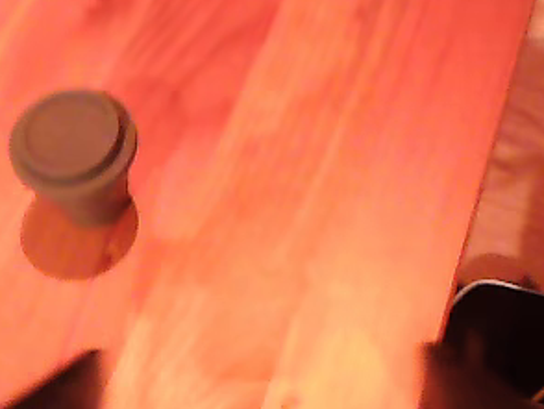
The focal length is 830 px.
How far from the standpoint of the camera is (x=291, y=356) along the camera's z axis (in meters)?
0.247

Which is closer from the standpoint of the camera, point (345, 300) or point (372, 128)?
point (345, 300)

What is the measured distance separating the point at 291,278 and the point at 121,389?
6.1 cm

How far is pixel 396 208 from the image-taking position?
0.270 m

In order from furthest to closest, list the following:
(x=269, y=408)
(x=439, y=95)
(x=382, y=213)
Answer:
(x=439, y=95) > (x=382, y=213) > (x=269, y=408)

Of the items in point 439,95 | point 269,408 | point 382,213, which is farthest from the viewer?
point 439,95

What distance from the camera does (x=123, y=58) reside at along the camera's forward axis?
0.971ft

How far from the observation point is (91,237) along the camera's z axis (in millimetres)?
264

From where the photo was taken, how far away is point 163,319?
0.252m

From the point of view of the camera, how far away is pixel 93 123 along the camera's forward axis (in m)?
0.236

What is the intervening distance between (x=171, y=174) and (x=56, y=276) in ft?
0.164

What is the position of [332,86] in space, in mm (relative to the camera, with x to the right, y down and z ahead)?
(21, -41, 292)

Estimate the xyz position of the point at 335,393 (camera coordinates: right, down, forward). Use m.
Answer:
(0.018, 0.054, 0.243)

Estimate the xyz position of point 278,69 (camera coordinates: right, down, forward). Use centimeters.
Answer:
(0.2, -4.8, 29.5)

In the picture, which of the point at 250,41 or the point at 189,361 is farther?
the point at 250,41

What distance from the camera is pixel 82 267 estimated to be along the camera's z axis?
25.9 cm

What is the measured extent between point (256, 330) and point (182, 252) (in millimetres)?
34

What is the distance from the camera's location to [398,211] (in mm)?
270

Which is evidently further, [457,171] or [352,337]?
[457,171]

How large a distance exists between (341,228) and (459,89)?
0.069 meters

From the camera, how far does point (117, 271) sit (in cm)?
25.8

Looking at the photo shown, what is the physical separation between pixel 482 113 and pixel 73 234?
14.3 centimetres

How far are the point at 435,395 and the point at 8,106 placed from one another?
8.37 inches
